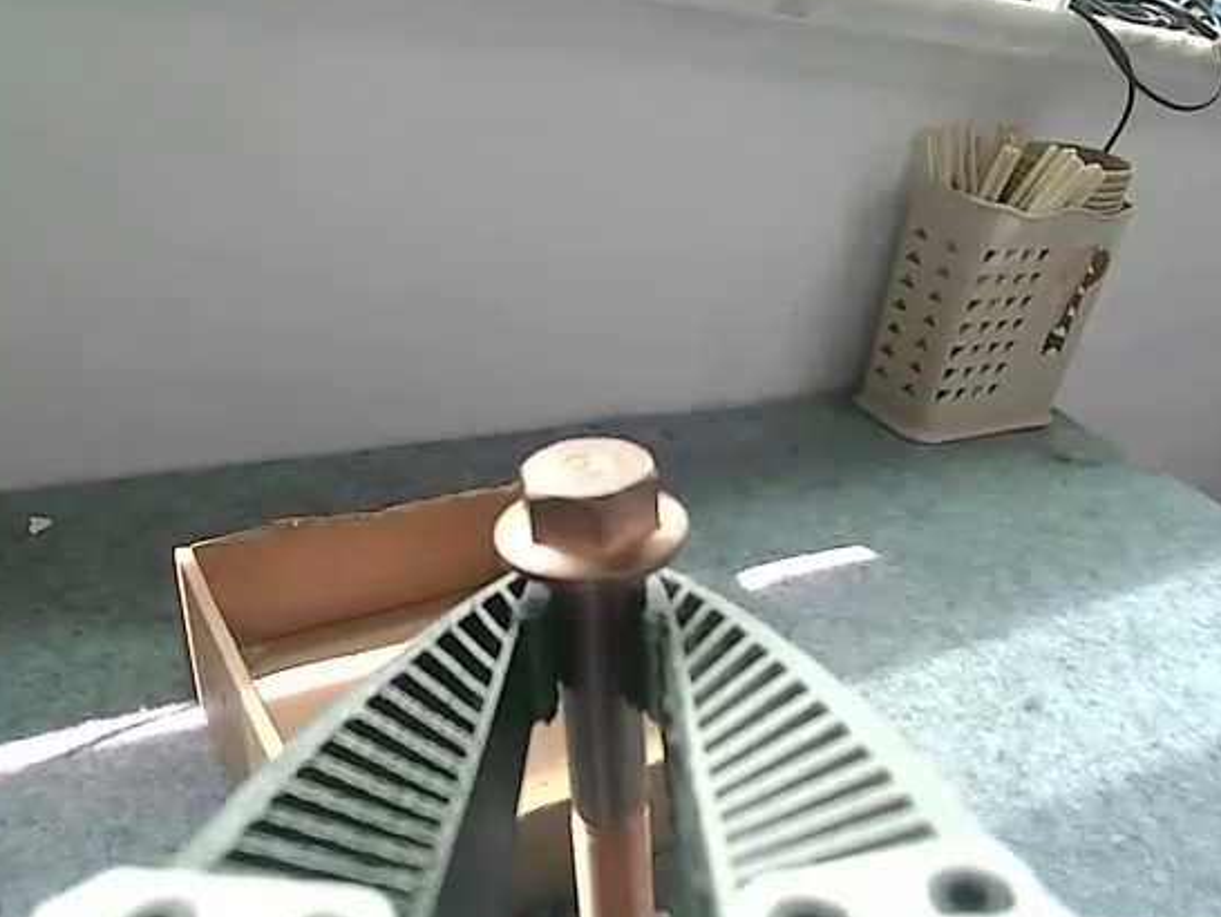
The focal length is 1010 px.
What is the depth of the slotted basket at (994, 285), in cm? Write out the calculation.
Real span ≈ 15.6 cm
Edge pixels: (956, 440), (1019, 211)
Span in pixels = √((1019 - 956)² + (440 - 211)²) = 238 px
Distance from the camera = focal length × real span / span in pixels = 1010 × 15.6 / 238 = 66.2 cm
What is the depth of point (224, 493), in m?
0.474
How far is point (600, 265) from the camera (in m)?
0.556
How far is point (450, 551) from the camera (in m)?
0.420
